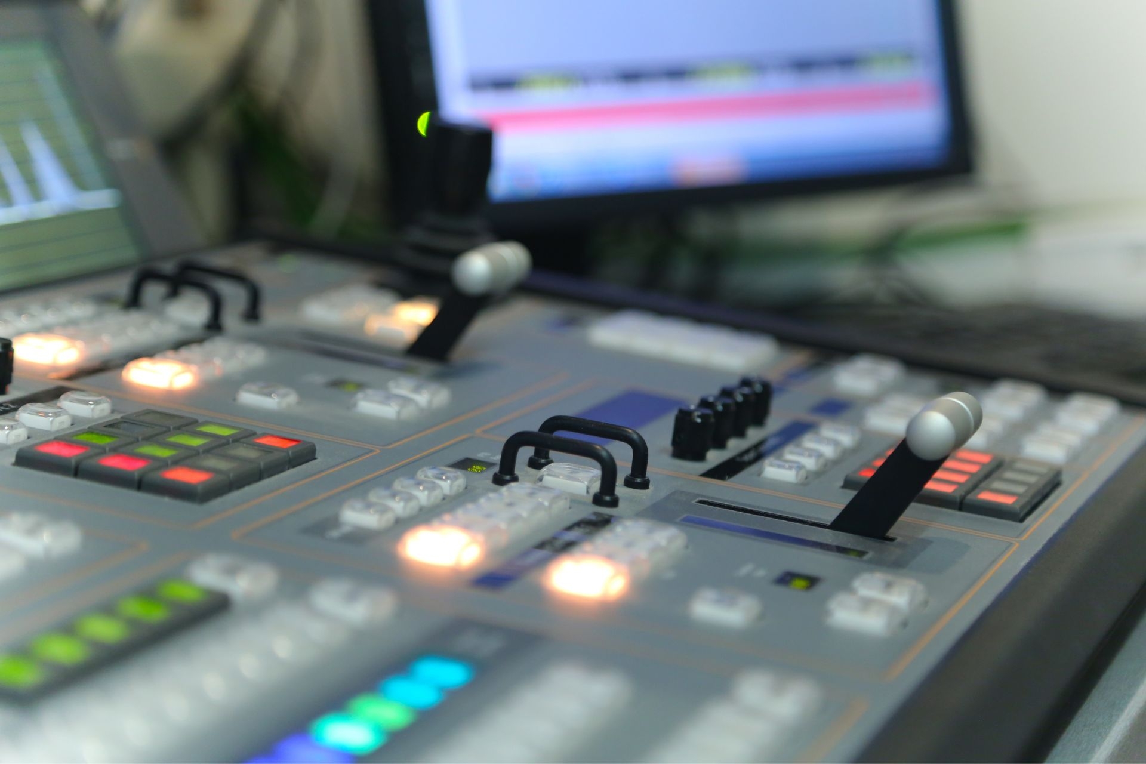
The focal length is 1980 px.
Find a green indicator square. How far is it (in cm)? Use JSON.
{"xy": [382, 711], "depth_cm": 70.7}
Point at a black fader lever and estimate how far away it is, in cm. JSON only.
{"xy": [910, 465], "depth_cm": 88.2}
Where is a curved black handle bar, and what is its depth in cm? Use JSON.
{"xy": [560, 448], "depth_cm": 89.3}
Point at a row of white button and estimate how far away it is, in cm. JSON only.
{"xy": [684, 340], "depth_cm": 119.9}
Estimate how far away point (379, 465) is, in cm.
92.0
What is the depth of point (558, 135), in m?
1.45
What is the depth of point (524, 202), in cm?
143.3
